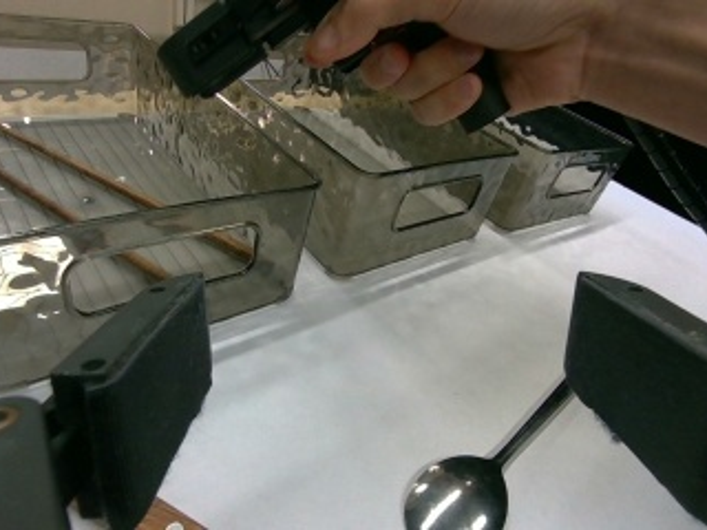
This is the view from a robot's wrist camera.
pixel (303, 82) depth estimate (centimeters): 51.0
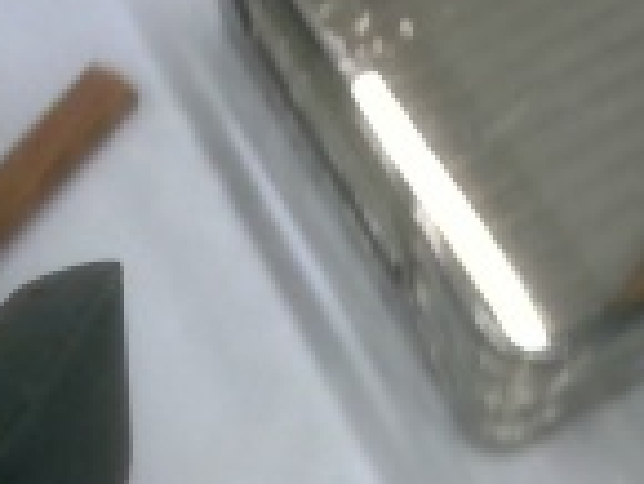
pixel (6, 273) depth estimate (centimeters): 25.2
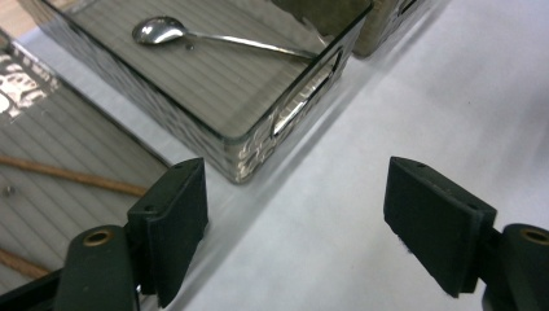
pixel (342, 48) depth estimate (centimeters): 20.1
